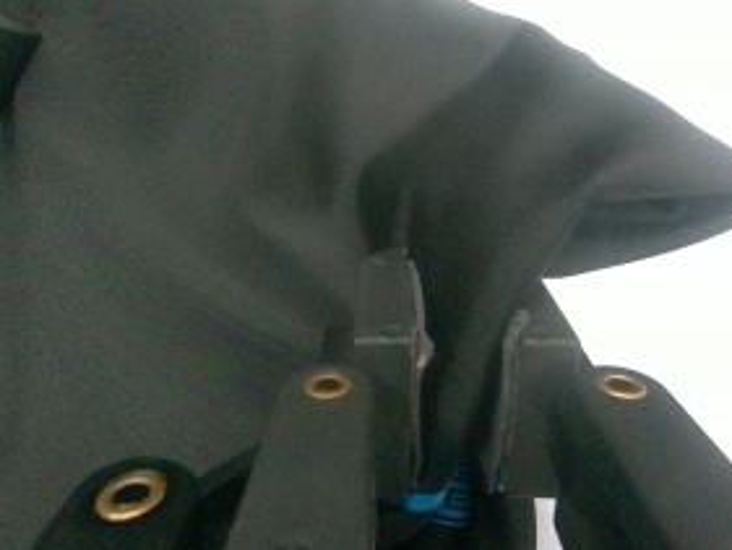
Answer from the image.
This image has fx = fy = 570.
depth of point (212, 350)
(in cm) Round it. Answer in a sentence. Point (212, 350) sits 11 cm from the camera.
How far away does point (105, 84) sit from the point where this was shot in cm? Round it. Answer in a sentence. From where the picture was taken, point (105, 84) is about 16 cm away.
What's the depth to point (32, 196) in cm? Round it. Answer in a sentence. The estimated depth of point (32, 196) from the camera is 15 cm.
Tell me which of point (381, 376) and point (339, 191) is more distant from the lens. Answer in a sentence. Between point (381, 376) and point (339, 191), the object deeper in the scene is point (339, 191).
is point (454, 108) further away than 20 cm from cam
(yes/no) no
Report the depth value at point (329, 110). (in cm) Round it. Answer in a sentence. The estimated depth of point (329, 110) from the camera is 12 cm.
